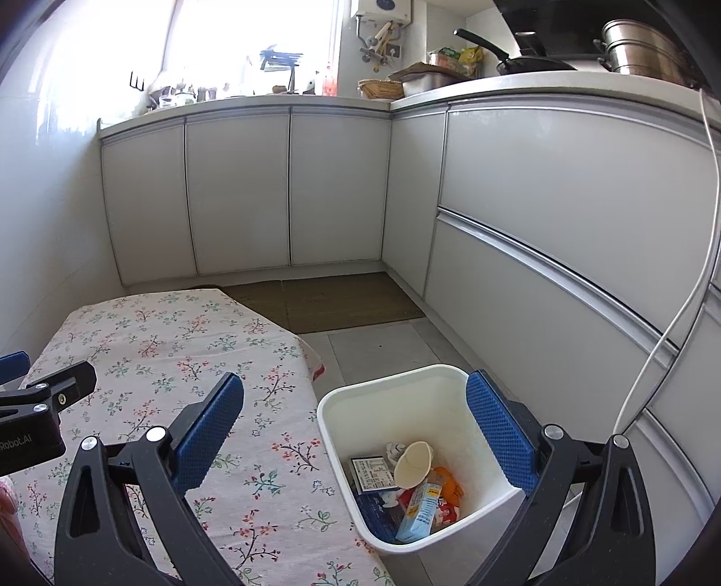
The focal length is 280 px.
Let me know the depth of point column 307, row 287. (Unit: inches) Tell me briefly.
Depth: 45.0 inches.
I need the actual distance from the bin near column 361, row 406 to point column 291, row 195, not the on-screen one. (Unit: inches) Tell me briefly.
34.2 inches or so.
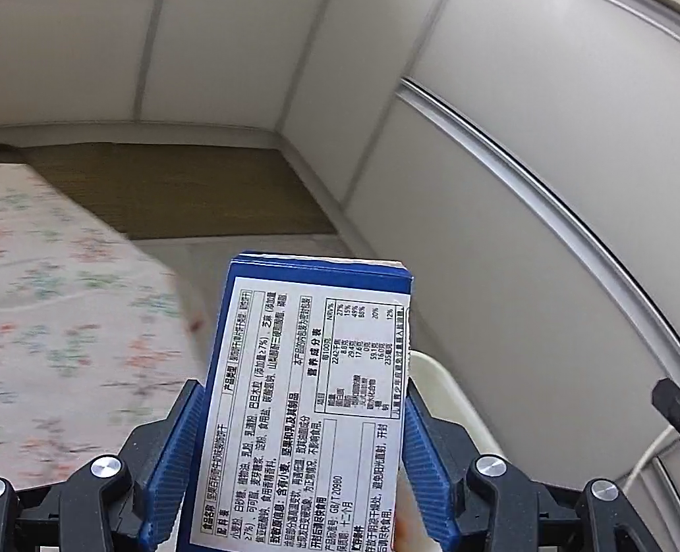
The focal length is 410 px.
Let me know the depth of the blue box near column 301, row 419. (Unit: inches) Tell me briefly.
Depth: 3.9 inches.
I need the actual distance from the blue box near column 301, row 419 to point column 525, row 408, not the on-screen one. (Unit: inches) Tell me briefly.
21.8 inches or so.
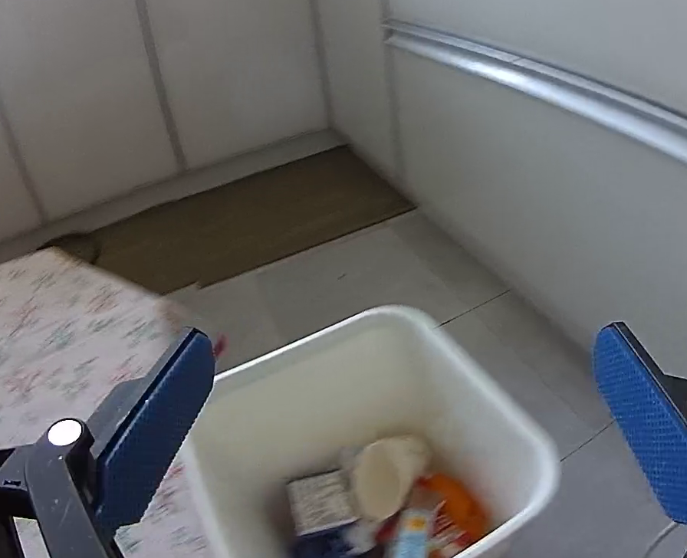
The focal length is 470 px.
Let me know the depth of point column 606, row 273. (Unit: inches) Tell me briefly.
Depth: 18.3 inches.
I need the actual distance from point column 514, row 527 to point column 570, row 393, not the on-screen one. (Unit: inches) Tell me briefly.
15.8 inches or so.
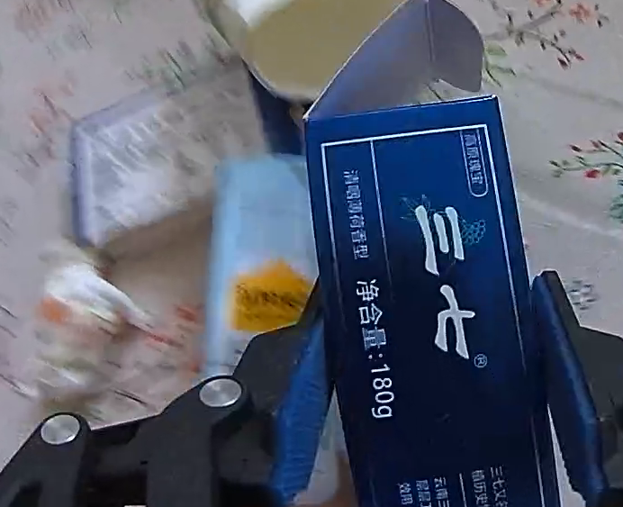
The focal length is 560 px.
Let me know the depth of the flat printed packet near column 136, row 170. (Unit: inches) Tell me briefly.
Depth: 8.3 inches.
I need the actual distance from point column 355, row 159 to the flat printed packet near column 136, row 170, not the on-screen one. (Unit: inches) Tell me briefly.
5.1 inches or so.
